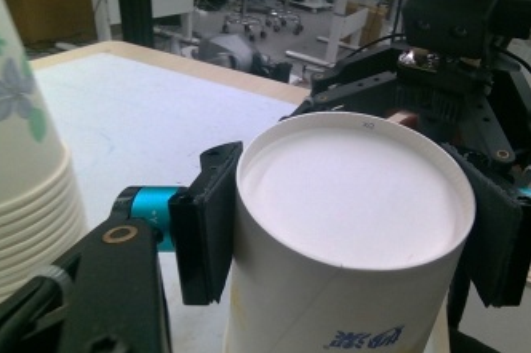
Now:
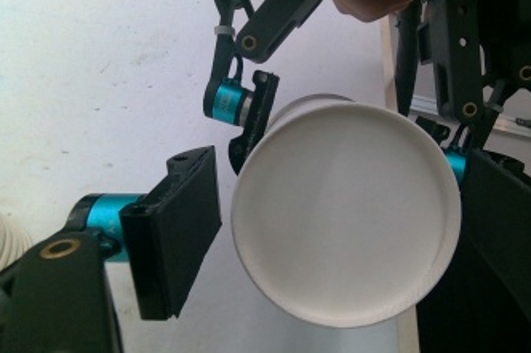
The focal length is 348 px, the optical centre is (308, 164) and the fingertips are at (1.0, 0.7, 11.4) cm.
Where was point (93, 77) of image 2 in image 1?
[181, 158]
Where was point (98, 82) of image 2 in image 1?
[183, 162]
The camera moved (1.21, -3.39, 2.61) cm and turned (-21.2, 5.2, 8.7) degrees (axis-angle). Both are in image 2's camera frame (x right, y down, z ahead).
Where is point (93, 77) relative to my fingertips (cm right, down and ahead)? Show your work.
Match in image 1: (181, 158)
Lens distortion: small
Corrected for the turn = (181, 158) rotated by (21.2, -5.2, -8.7) degrees = (123, 45)
Shift in y = 45 - 77 = -32 px
Pixels from centre = 45 - 164 = -119 px
Depth = (focal length × move down - pixels from centre × move ahead) / shift = (348 × (-3.39) - (-119) × 2.61) / (-32) = (-1179.72 - (-310.59)) / (-32) = -869.13 / (-32) = 27.2 cm
Right of the camera ≈ -17.0 cm
Down from the camera ≈ -6.9 cm
From the fingertips = (right, down, depth) - fingertips = (-17.0, -6.9, 27.2) - (1.0, 0.7, 11.4) = (-18.0, -7.6, 15.8) cm
Between the fingers? no
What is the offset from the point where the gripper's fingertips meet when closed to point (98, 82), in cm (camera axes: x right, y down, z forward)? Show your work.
Match in image 1: (183, 162)
Lens distortion: small
Corrected for the turn = (183, 162) rotated by (21.2, -5.2, -8.7) degrees = (127, 49)
Shift in y = 49 - 82 = -33 px
Pixels from centre = 49 - 164 = -115 px
Depth = (focal length × move down - pixels from centre × move ahead) / shift = (348 × (-3.39) - (-115) × 2.61) / (-33) = (-1179.72 - (-300.15)) / (-33) = -879.57 / (-33) = 26.7 cm
Right of the camera ≈ -16.3 cm
Down from the camera ≈ -6.4 cm
From the fingertips = (right, down, depth) - fingertips = (-16.3, -6.4, 26.7) - (1.0, 0.7, 11.4) = (-17.3, -7.1, 15.3) cm
Between the fingers? no
